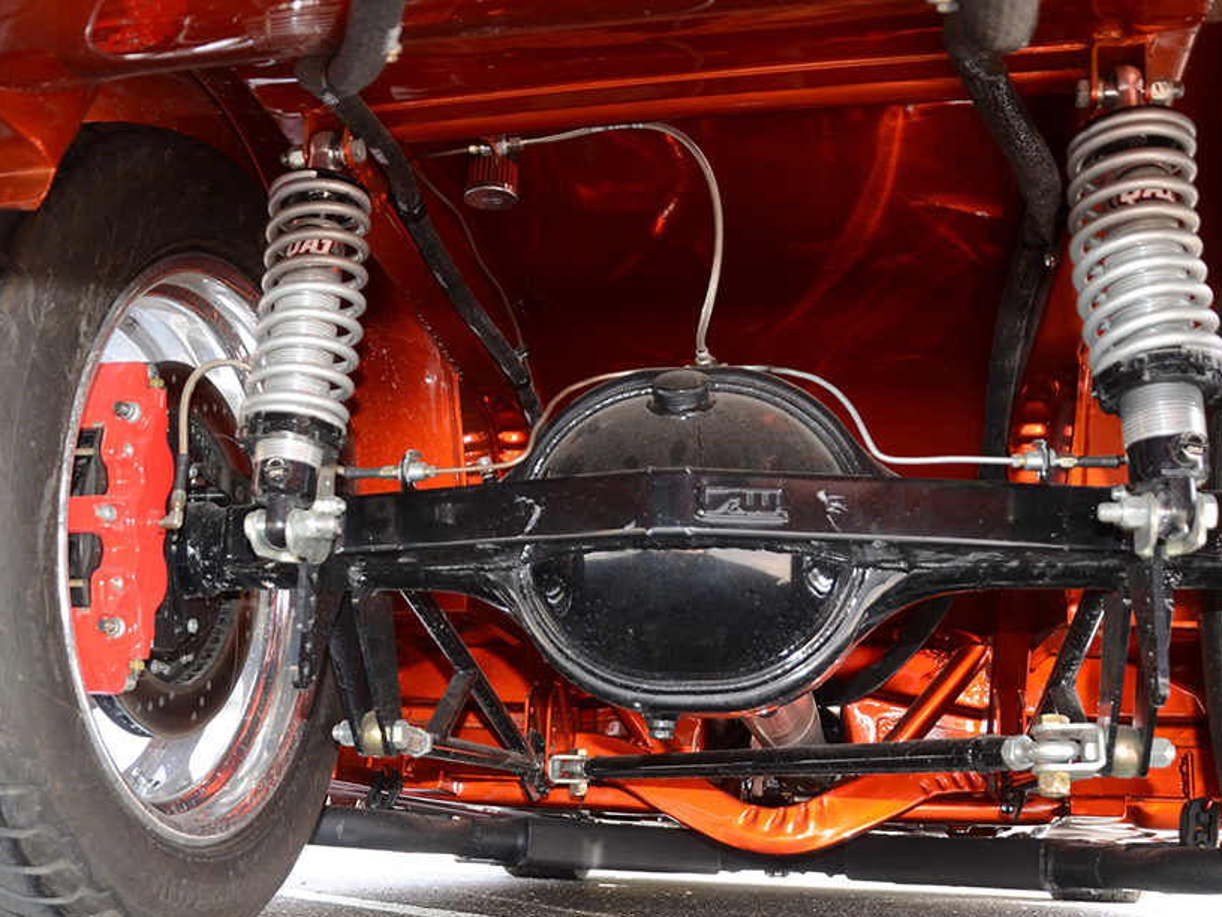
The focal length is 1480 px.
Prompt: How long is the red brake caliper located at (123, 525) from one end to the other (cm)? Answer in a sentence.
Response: Measured end to end, the red brake caliper located at (123, 525) is approximately 24.2 centimeters.

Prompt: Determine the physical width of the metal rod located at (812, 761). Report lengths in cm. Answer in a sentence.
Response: The breadth of the metal rod located at (812, 761) is about 2.3 centimeters.

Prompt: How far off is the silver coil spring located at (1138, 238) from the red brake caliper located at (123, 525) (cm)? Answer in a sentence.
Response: The straight-line distance between the red brake caliper located at (123, 525) and the silver coil spring located at (1138, 238) is 72.6 centimeters.

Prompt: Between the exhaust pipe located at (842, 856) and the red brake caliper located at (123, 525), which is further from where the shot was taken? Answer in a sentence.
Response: Checking the red brake caliper located at (123, 525) against the exhaust pipe located at (842, 856), the farther from the camera turns out to be the exhaust pipe.

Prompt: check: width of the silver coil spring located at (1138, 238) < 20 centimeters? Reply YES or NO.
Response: YES

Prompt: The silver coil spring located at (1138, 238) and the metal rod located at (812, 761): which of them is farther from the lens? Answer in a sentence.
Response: Of the silver coil spring located at (1138, 238) and the metal rod located at (812, 761), the one sitting further away is the metal rod.

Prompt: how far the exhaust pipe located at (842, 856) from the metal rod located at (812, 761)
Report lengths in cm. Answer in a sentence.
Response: A straight line from the exhaust pipe located at (842, 856) to the metal rod located at (812, 761) would be 63.6 centimeters long.

